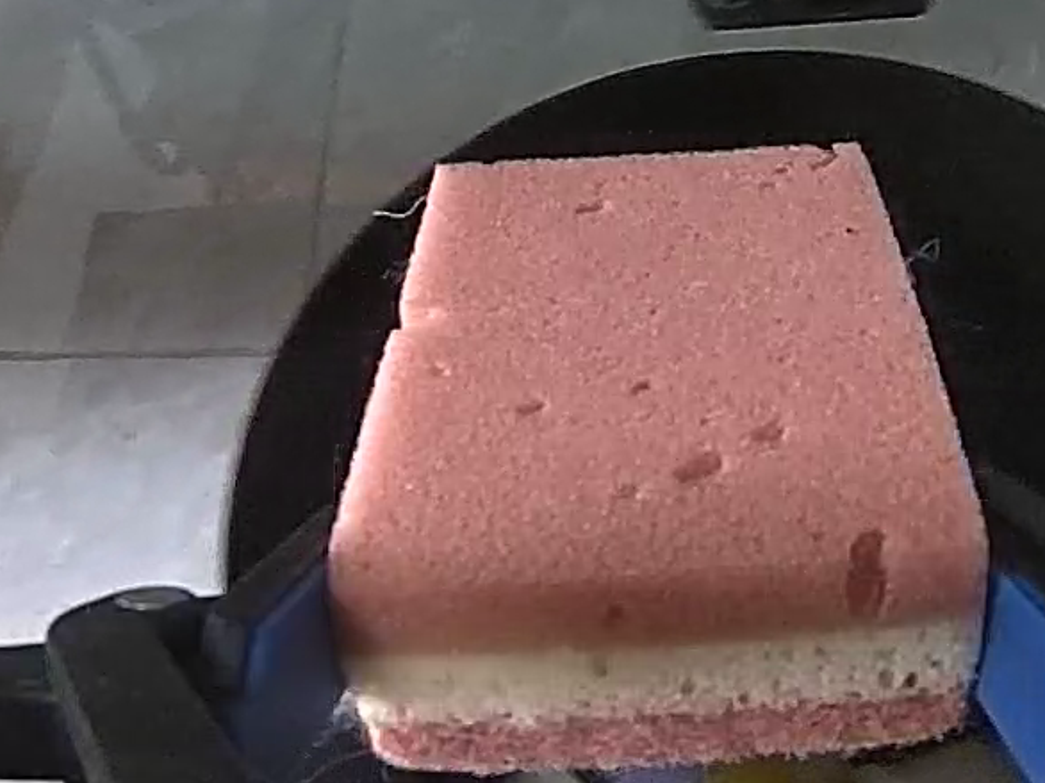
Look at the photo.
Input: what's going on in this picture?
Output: a pink and cream layered sponge sits between two blue-padded jaws, with a round black shape behind it and a greyish surface in the background.
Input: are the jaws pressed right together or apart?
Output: they're apart, one on each side.
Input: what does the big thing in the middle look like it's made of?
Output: porous foam
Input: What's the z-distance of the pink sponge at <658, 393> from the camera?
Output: 15 centimeters
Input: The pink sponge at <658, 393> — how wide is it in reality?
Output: 7 centimeters
